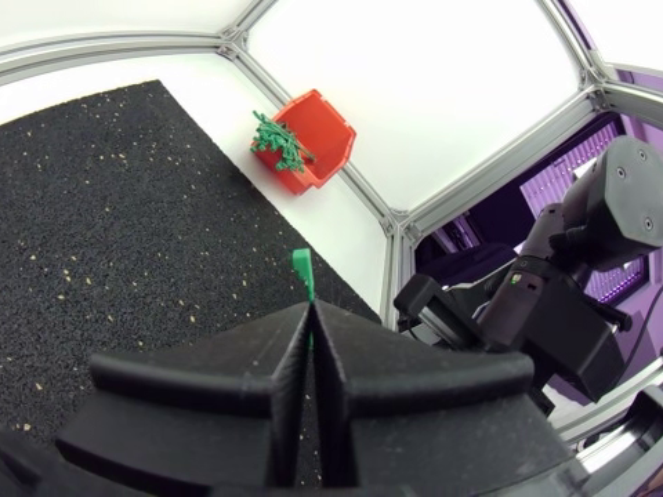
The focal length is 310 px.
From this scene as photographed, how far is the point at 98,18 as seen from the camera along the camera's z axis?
0.28m

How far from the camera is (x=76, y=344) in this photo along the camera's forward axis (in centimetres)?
17.9

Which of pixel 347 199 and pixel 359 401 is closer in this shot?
pixel 359 401

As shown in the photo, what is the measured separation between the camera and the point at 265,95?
72.7 centimetres

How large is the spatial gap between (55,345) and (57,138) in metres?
0.22

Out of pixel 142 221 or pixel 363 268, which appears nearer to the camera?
pixel 142 221

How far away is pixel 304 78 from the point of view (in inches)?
28.42

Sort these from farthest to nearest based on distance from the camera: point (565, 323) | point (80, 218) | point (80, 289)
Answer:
1. point (80, 218)
2. point (80, 289)
3. point (565, 323)

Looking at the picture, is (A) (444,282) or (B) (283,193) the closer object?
(B) (283,193)

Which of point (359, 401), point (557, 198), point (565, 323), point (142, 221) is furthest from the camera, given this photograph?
point (557, 198)

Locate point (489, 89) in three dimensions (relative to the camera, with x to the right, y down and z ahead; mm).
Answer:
(408, -390, 643)

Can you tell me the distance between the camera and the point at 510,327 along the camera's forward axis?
5.73 inches

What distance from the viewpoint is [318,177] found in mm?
568

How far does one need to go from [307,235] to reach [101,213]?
1.149ft

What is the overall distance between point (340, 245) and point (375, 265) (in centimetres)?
12.0

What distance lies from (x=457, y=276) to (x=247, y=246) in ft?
2.89

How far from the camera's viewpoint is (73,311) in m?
0.19

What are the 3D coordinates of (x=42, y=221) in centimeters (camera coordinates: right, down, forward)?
(-25.8, -1.8, 19.0)

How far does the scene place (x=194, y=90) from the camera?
494mm

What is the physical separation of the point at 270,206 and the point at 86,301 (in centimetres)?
32.1

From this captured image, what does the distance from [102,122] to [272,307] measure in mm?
322

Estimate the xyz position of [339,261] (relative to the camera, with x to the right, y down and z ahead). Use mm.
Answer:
(14, 25, 585)

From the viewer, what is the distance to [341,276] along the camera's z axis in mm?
539
